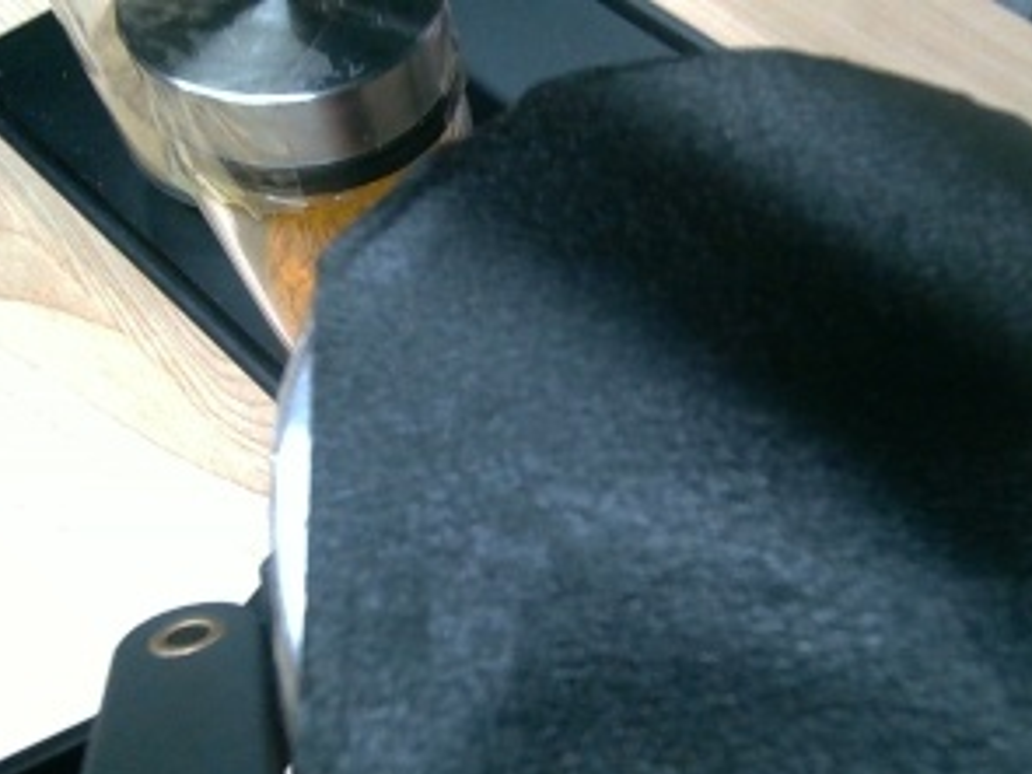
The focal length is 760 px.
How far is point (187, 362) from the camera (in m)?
0.233
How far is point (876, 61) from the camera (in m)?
0.301
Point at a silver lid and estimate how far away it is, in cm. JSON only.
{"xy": [302, 82], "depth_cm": 11.6}
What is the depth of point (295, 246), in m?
0.134
